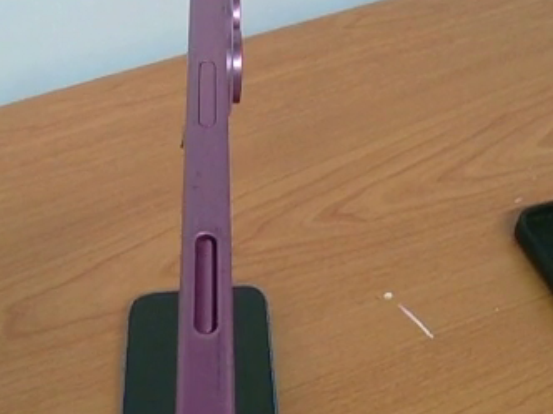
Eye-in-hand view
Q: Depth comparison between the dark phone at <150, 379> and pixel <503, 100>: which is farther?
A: Pixel <503, 100>.
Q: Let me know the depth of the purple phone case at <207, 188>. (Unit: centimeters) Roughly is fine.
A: 10 centimeters.
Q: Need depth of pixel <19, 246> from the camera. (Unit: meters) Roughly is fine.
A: 0.37 meters.
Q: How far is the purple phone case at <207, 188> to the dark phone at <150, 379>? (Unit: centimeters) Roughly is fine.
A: 22 centimeters.
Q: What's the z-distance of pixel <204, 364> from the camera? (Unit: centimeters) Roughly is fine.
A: 8 centimeters.
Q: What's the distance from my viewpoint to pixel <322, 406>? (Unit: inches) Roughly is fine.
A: 12 inches.
